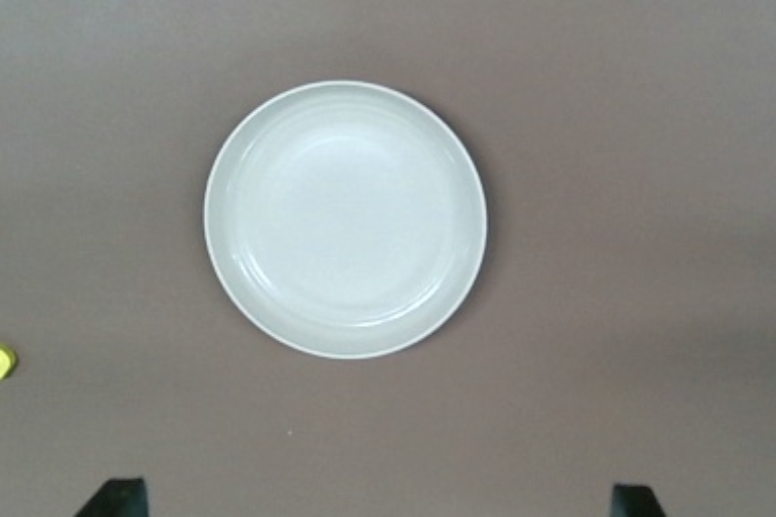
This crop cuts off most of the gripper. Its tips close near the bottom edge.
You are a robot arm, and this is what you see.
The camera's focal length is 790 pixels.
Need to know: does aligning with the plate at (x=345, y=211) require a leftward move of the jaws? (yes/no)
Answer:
Yes
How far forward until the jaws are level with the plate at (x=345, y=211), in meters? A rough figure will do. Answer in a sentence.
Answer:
The gripper's remaining advance to be level with the plate at (x=345, y=211) is 0.41 meters.
